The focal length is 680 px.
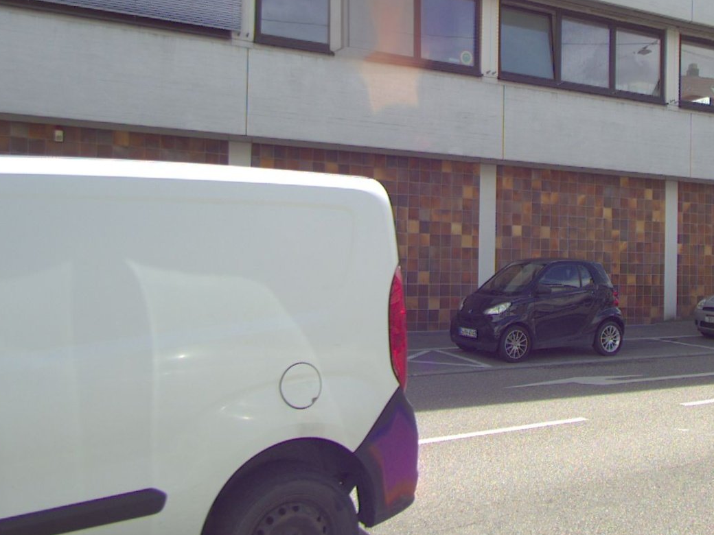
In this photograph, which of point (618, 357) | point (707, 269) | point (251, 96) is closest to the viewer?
point (618, 357)

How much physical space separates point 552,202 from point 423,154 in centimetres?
330

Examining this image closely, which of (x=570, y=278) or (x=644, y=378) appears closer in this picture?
(x=644, y=378)

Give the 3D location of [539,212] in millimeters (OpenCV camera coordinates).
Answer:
(4114, -1167, 14799)

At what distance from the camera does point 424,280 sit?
121 inches

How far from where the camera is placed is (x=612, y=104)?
48.2 ft

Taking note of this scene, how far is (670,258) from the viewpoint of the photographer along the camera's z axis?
16.1 metres

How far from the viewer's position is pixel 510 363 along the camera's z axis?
9.68 meters

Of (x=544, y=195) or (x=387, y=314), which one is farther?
(x=544, y=195)

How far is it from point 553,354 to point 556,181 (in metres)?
5.79

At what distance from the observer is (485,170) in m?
14.3

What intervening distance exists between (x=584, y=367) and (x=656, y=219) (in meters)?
8.37

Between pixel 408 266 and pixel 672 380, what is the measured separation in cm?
648

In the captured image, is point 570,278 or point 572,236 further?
point 572,236

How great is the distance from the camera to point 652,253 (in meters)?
16.0

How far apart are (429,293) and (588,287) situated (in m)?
8.49

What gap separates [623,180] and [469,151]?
176 inches

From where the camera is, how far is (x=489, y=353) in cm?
1044

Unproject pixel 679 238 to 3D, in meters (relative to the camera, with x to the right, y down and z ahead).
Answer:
(8.10, -0.69, 16.23)

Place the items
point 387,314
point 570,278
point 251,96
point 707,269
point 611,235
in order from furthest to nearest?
point 707,269, point 611,235, point 251,96, point 570,278, point 387,314

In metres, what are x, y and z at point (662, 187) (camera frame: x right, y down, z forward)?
(7.59, -1.89, 16.02)

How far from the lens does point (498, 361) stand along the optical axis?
9.78 metres

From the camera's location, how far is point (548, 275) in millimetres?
11652
